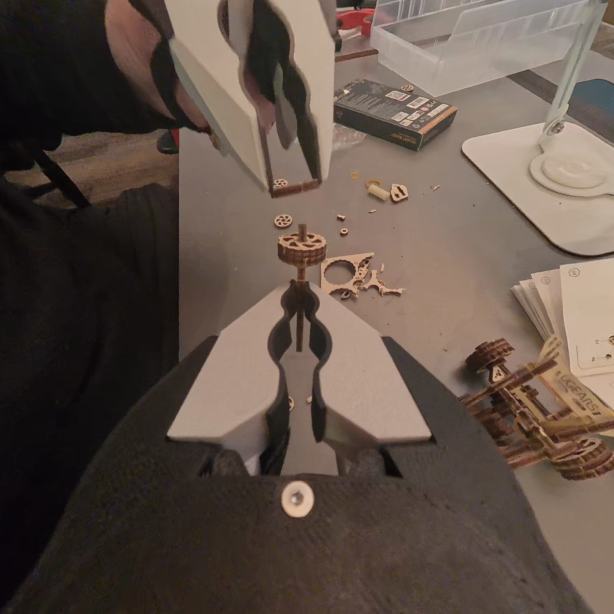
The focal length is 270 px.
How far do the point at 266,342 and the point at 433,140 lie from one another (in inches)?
17.52

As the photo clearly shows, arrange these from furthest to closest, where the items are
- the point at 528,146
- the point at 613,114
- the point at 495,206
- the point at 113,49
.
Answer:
the point at 613,114, the point at 528,146, the point at 495,206, the point at 113,49

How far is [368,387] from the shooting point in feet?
0.250

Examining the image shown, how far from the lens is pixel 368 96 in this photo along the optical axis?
1.422 ft

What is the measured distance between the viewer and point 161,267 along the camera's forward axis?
0.311m

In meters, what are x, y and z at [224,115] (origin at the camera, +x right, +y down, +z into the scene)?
(-0.033, -0.076, 0.109)

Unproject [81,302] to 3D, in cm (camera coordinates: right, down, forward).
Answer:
(-16.1, -0.3, 19.0)

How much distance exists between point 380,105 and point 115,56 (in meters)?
0.360

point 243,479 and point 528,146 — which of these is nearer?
point 243,479

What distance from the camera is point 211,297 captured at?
0.282 meters

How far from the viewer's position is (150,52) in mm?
159

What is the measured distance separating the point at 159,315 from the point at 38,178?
2.090 m

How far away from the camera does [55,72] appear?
0.197m

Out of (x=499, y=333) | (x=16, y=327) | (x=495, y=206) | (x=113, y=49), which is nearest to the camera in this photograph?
(x=16, y=327)

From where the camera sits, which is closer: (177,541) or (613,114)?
(177,541)

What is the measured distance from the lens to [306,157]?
12.7 cm

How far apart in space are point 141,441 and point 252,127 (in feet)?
0.370

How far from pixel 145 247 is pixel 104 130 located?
12.4cm

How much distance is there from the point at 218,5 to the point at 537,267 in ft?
1.051

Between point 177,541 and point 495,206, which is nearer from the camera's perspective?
point 177,541

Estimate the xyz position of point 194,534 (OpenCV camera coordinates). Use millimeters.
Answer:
(-19, 38, 44)

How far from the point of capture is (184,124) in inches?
5.91

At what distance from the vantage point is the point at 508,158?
14.29 inches
